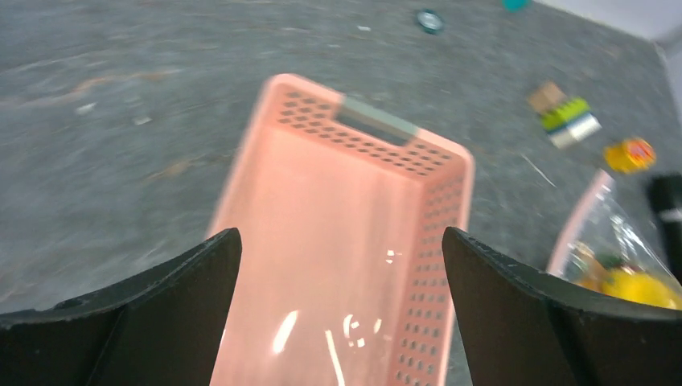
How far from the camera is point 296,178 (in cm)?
36.6

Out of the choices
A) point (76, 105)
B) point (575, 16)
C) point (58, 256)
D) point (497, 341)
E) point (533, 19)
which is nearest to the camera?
point (497, 341)

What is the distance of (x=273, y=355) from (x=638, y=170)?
0.624m

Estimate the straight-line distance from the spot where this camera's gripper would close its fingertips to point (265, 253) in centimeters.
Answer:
20.6

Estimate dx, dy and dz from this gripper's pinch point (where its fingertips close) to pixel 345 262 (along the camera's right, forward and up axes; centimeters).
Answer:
(0.1, 21.0, -5.2)

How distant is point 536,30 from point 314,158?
46.2 centimetres

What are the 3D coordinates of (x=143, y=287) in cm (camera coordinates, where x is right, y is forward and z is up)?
(-5.0, 8.5, -2.3)

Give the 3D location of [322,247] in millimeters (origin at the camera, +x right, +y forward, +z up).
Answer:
(-24, 356, -55)

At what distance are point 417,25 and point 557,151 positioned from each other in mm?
277

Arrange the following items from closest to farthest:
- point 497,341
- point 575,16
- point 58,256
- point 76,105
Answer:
1. point 497,341
2. point 58,256
3. point 76,105
4. point 575,16

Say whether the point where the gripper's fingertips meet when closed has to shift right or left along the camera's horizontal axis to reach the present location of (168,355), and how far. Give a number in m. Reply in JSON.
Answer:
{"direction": "left", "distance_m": 0.043}

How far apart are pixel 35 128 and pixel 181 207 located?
0.140 m

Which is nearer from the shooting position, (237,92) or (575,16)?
(237,92)

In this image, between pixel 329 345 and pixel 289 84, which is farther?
pixel 329 345

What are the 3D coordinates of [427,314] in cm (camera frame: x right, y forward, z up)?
(7.5, 32.4, -11.3)

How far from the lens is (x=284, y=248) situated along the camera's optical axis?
1.128 ft

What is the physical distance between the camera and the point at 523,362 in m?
0.083

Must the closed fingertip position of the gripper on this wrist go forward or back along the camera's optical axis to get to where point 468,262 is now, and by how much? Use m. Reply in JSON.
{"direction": "back", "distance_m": 0.030}

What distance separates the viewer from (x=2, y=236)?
0.277 meters

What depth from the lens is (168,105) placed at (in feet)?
1.133

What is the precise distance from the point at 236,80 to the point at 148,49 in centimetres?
9.0

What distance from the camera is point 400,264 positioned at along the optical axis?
37.9cm

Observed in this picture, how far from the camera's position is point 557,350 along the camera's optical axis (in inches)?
2.76

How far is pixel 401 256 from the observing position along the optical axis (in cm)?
38.2

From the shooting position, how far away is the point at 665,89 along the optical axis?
2.138ft

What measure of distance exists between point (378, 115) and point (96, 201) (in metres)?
0.262
